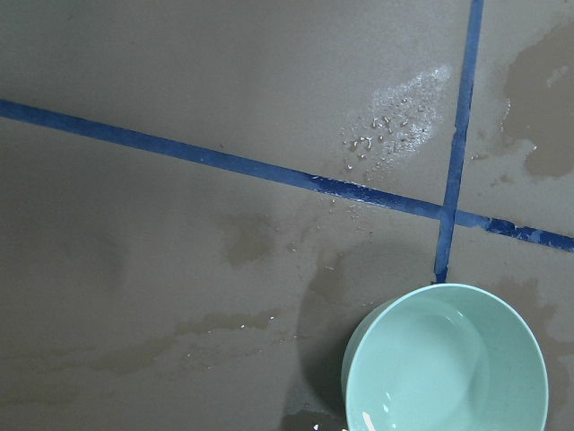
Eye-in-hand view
Pixel (549,27) and pixel (29,245): which is further from the camera?
a) pixel (29,245)
b) pixel (549,27)
Answer: b
Along the camera's optical axis, how much farther is pixel (571,38) than pixel (129,251)?
a) 3.3 centimetres
b) 7.0 centimetres
c) 1.6 centimetres
d) 0.7 centimetres
Answer: b
How far away from the viewer does pixel (507,261) sit?
a) 28.9 centimetres
b) 9.6 centimetres
c) 20.0 centimetres
d) 13.9 centimetres
Answer: a
Could you estimate how far pixel (454,368) is from the camera?
a) 26.6 centimetres
b) 57.5 centimetres
Answer: a
Pixel (53,303) is how far from the camera?
a) 12.5 centimetres
b) 6.6 centimetres
c) 44.0 centimetres
d) 23.4 centimetres
Answer: d
